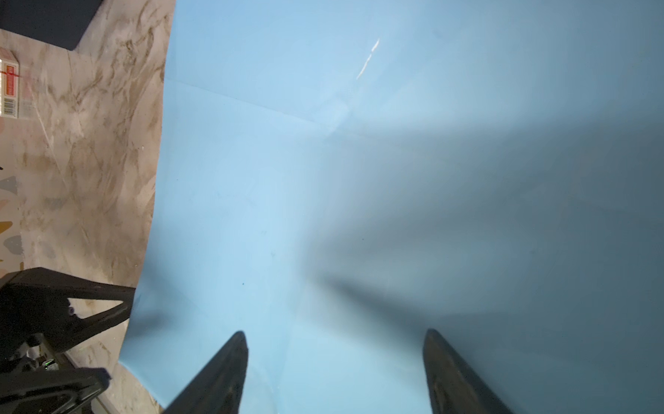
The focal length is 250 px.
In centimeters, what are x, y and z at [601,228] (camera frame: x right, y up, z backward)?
(7.5, -0.6, -6.9)

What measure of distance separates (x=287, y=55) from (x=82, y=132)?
30.3 cm

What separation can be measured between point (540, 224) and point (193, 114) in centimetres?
18.3

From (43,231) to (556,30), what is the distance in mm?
618

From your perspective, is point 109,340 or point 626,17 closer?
point 626,17

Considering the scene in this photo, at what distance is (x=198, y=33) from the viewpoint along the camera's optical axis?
151mm

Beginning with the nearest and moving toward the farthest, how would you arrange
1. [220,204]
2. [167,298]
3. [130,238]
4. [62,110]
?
[220,204] → [167,298] → [130,238] → [62,110]

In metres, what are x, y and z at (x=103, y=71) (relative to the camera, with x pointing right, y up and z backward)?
(-0.217, 0.120, -0.239)

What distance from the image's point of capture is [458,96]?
0.083 meters

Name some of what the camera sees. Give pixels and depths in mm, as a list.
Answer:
- paper (255, 211): 134 mm

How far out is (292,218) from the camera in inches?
4.81

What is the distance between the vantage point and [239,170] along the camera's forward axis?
5.39 inches

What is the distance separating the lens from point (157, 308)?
0.662ft

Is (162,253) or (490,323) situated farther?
(162,253)

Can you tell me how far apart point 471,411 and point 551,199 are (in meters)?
0.060

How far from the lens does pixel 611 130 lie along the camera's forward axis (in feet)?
0.214

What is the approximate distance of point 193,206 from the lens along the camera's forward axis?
16.5cm

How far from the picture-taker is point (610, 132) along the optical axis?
66 millimetres
